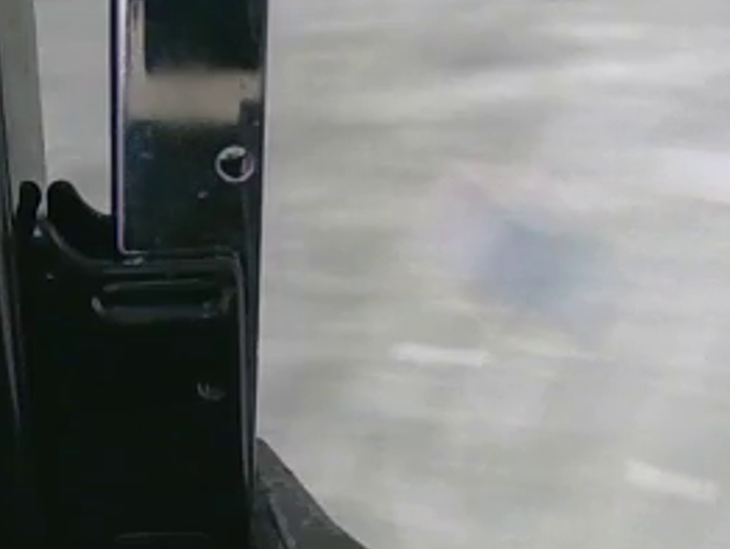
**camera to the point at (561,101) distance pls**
12.1 in

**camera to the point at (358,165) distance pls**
11.2 in

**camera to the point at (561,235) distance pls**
12.6 in

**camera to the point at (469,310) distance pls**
12.3 in

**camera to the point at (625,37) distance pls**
12.3 in

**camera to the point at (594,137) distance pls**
12.5 in

